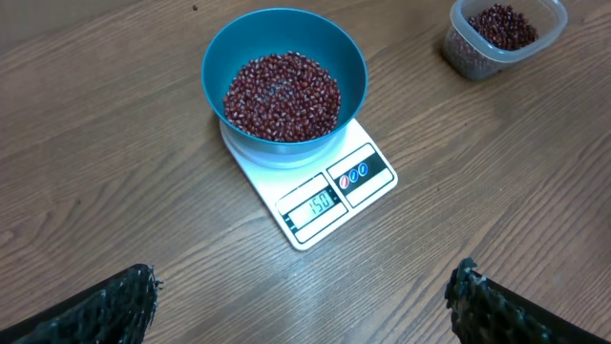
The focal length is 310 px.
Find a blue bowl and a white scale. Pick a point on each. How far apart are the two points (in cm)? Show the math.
Blue bowl: pixel (272, 30), depth ≈ 35.4 cm
White scale: pixel (317, 185), depth ≈ 35.6 cm
Difference across the image ≈ 18.6 cm
Depth difference = 35.6 − 35.4 = 0.2 cm
Total distance = √(difference across the image² + depth difference²) = √(18.6² + 0.2²) = 18.6 cm
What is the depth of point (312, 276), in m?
0.339
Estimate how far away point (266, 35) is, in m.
0.357
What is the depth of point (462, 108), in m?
0.442
